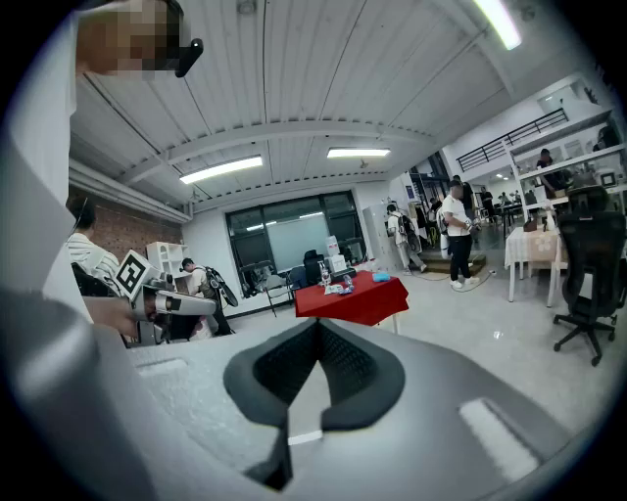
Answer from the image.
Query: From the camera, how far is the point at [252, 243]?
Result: 372.5 centimeters.
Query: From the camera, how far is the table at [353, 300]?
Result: 100.9 centimeters.
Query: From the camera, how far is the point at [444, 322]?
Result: 130.7 centimeters.
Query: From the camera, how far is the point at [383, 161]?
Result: 347.9 centimeters.
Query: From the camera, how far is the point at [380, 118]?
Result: 188.5 centimeters.
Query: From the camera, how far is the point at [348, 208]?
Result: 436.5 centimeters.
